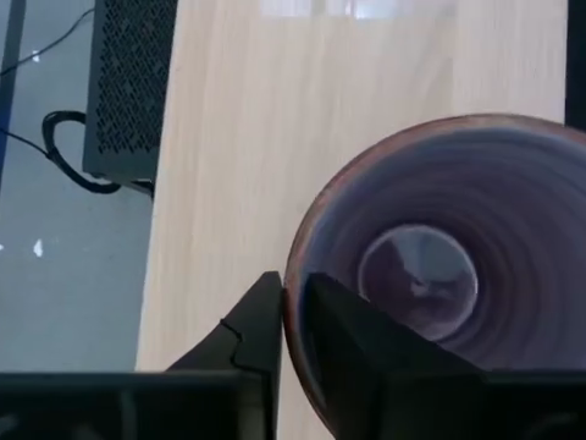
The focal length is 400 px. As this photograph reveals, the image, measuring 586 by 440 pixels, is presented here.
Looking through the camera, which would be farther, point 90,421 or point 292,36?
point 292,36

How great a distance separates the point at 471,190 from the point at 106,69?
742 millimetres

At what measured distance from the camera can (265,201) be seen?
0.684 ft

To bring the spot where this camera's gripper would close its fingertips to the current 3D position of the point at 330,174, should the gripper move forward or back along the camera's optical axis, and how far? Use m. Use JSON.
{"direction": "forward", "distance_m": 0.096}

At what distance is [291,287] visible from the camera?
0.314 ft

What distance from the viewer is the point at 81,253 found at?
4.175ft

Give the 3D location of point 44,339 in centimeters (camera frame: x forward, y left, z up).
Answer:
(125.2, 83.6, -40.1)

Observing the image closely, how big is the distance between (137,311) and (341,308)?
127.5 centimetres

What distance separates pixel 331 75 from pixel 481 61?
0.242 feet

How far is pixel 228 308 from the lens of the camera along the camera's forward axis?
0.204 meters

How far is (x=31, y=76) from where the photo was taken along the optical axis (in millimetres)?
1388

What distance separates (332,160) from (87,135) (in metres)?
0.639

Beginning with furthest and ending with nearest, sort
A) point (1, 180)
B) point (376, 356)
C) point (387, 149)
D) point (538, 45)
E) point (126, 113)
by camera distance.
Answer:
point (1, 180), point (126, 113), point (538, 45), point (387, 149), point (376, 356)

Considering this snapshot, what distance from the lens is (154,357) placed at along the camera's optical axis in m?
0.204

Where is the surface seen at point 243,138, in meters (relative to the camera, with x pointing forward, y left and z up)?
(0.214, 0.027, 0.044)

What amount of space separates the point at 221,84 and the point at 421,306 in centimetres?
15.3

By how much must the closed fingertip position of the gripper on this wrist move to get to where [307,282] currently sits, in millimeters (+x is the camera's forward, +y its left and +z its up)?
(-11, -2, 5)

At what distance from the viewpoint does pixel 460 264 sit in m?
0.157

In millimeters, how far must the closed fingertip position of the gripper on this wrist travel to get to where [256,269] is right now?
97

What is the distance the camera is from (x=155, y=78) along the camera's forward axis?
0.680 meters

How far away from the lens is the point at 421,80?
20.6 centimetres

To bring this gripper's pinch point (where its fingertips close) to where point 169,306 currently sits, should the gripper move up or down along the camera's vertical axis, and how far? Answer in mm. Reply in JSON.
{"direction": "down", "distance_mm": 26}

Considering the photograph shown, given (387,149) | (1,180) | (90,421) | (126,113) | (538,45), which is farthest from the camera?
(1,180)

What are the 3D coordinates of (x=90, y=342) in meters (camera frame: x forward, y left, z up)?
(1.229, 0.659, -0.401)

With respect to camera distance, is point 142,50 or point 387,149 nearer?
point 387,149

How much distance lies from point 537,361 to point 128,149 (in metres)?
0.679

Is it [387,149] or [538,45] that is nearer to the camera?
[387,149]
